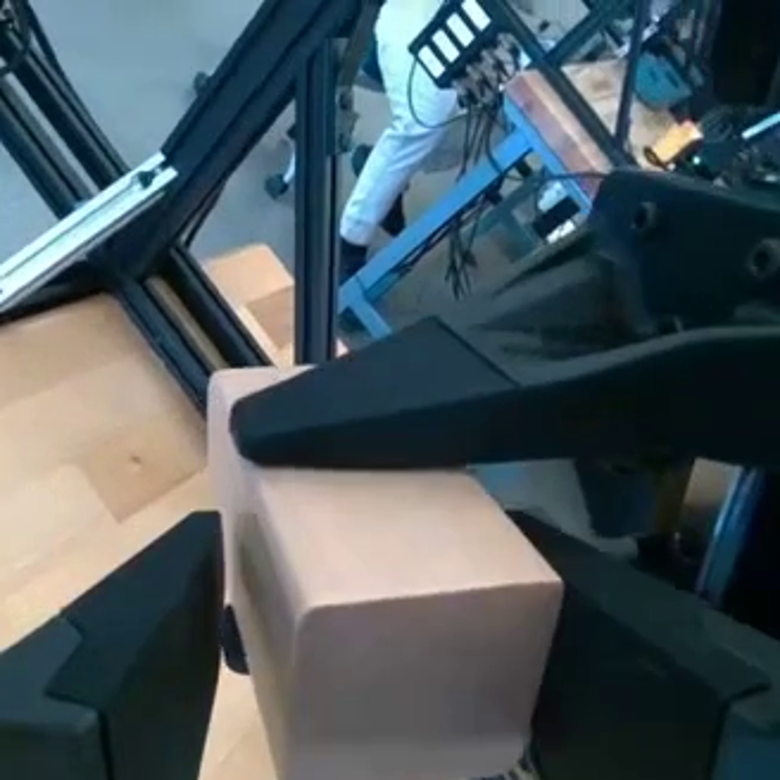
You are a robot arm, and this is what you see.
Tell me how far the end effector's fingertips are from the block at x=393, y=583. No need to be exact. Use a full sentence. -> The block at x=393, y=583 is located 0.03 m from the end effector's fingertips.
